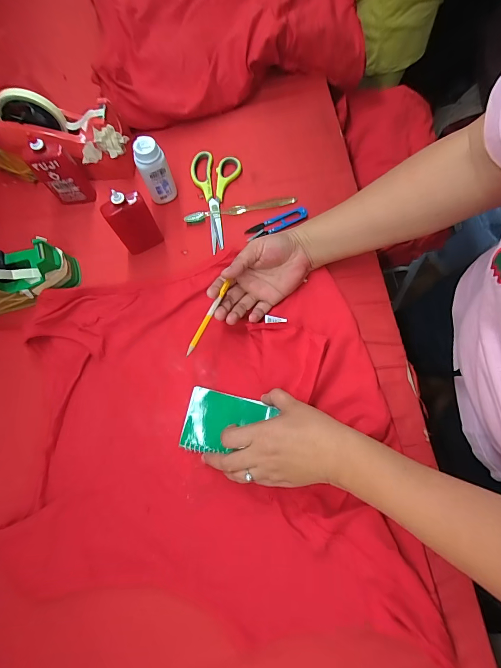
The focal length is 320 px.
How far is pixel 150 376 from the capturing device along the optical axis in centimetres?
45.9

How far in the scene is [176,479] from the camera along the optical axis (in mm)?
425

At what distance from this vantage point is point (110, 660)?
1.228ft

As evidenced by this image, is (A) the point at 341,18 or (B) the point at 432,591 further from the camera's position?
(A) the point at 341,18

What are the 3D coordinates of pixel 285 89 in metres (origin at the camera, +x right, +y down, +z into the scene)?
(0.063, -0.441, 0.583)

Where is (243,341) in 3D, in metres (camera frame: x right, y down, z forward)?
(-0.009, 0.011, 0.462)

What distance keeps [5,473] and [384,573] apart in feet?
1.595

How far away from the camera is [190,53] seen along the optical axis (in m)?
0.564

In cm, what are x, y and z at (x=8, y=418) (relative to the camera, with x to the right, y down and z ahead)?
(-33.2, 11.6, 44.5)

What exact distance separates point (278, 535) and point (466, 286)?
44.1 cm

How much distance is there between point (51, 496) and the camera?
0.417 meters

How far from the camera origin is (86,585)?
0.390 metres

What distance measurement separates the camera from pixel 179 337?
473 mm

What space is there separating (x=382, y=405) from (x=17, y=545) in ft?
1.612

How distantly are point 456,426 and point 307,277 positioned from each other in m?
0.541

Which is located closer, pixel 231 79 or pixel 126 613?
pixel 126 613

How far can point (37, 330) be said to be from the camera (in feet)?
1.498

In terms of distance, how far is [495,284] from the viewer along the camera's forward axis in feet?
0.879

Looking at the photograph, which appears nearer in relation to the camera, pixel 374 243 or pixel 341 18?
pixel 374 243

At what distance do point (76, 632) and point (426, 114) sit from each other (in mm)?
1017

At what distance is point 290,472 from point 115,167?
525mm
